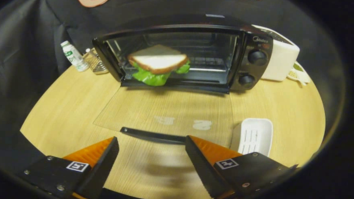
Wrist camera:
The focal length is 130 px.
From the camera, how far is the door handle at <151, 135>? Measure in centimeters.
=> 25.1 cm
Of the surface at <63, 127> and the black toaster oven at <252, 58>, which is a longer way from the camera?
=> The surface at <63, 127>
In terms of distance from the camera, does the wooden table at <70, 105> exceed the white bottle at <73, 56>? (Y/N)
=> N
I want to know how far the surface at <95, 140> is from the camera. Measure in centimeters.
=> 25.8 cm
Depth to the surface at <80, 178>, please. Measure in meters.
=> 0.050 m
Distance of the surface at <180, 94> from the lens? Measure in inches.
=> 13.0 in
